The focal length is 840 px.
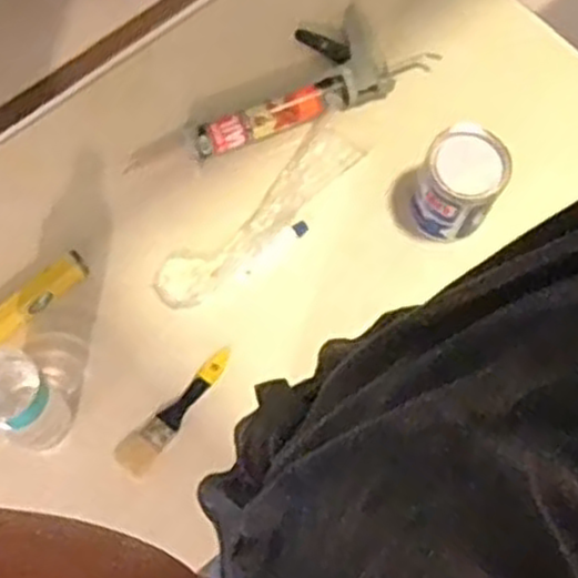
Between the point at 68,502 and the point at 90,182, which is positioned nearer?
the point at 68,502

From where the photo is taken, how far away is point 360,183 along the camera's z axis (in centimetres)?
112.9

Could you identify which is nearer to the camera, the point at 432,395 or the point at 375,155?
the point at 432,395

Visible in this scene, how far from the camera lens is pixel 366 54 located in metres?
1.14

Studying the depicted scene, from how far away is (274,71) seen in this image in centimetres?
115.1

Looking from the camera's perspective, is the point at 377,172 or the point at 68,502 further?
the point at 377,172

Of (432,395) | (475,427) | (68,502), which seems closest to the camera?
(475,427)

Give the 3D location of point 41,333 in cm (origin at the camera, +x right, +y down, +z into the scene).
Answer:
(-30.6, 5.5, 104.0)

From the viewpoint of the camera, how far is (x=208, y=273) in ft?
3.41

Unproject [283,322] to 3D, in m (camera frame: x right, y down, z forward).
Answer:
(-0.007, 0.043, 1.099)

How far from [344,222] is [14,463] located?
511mm

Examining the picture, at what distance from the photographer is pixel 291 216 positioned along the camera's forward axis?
3.518 feet

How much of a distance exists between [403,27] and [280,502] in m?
0.91

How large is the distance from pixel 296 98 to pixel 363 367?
2.433ft

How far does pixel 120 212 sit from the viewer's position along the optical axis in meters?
1.10

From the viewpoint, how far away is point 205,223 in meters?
1.14

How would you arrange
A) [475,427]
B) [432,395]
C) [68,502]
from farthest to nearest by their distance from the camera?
[68,502], [432,395], [475,427]

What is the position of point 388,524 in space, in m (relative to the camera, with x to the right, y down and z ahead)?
(0.037, 0.087, 0.307)

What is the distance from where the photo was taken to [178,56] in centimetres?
111.8

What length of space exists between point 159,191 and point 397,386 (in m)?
0.80

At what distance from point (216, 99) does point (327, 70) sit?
0.519 feet

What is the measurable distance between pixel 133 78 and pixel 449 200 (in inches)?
17.20

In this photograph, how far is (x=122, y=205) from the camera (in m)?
1.11
